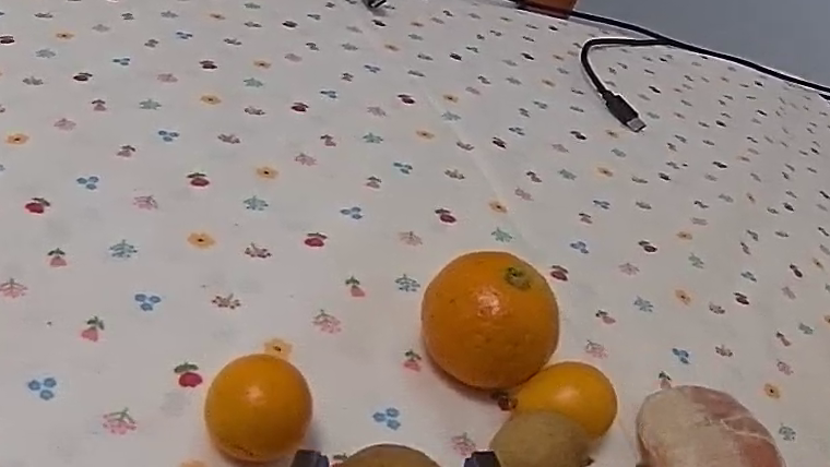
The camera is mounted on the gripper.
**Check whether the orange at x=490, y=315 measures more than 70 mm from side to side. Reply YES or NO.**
NO

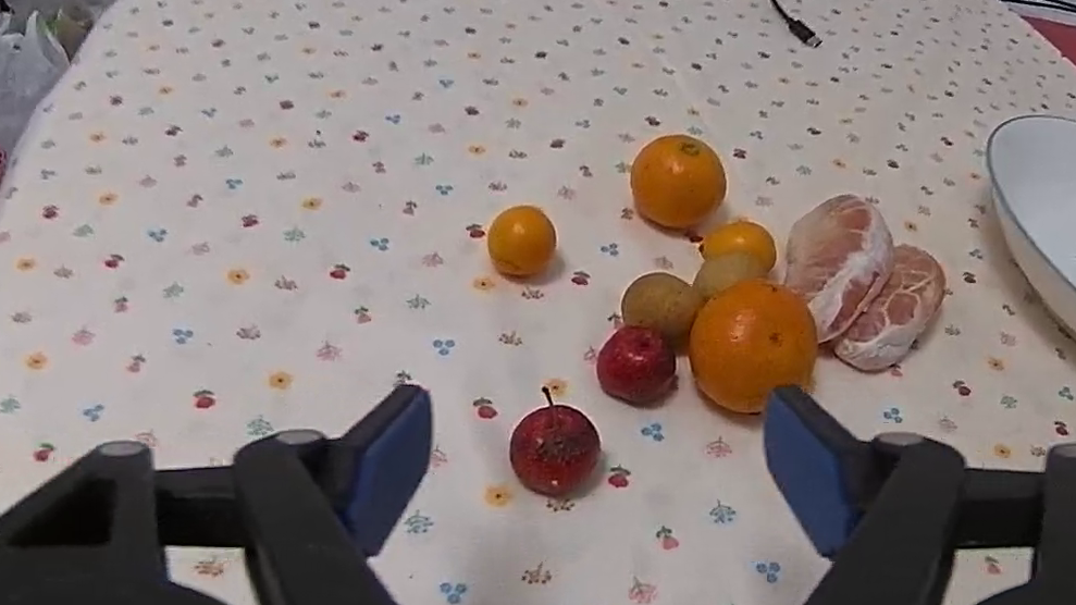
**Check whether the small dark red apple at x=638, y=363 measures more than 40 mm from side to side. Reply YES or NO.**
NO

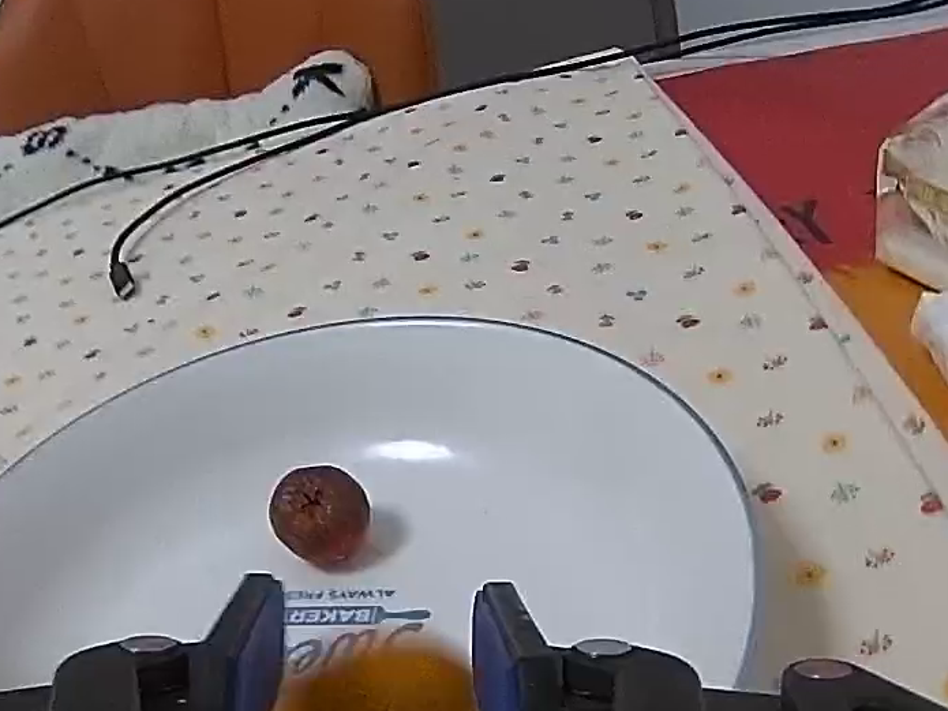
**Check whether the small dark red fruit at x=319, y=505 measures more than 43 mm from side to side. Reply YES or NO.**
NO

